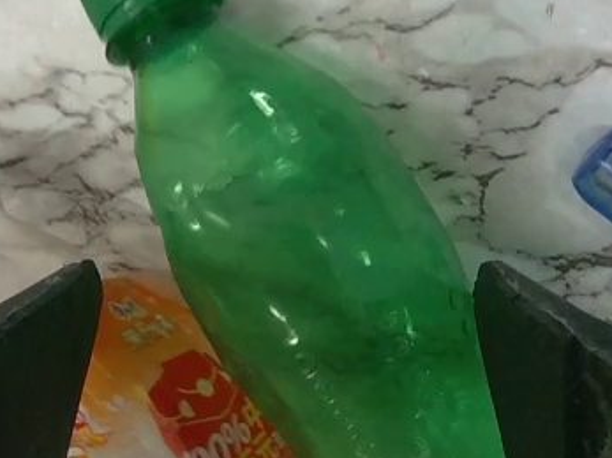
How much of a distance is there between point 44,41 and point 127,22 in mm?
66

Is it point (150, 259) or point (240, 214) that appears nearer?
point (240, 214)

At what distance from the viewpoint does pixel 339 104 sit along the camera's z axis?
153mm

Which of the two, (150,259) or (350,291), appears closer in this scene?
(350,291)

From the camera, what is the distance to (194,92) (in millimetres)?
150

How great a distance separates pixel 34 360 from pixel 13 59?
0.129 meters

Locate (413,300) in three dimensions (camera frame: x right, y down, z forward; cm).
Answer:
(2.2, 1.5, 14.4)

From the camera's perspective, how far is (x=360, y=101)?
0.600ft

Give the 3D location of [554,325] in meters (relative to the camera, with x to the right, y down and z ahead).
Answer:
(0.037, 0.014, 0.104)

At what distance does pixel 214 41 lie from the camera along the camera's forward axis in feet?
0.508

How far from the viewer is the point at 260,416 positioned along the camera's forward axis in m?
0.160

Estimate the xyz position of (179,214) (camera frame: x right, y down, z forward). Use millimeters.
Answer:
(-28, -3, 151)

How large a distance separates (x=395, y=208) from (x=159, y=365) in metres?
0.063

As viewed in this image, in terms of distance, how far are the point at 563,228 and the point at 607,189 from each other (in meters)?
0.021

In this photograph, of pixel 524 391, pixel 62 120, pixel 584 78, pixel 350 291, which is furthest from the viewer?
pixel 62 120

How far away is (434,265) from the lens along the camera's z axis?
14.8 centimetres

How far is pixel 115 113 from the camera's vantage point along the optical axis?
20.5 cm

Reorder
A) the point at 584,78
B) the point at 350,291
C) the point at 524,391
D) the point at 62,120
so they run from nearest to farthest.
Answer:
the point at 524,391 < the point at 350,291 < the point at 584,78 < the point at 62,120

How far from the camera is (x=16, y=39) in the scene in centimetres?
21.0

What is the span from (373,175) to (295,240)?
0.022 metres

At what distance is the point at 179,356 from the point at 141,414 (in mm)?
15

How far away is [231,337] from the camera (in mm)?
152

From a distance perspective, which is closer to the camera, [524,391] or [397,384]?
[524,391]
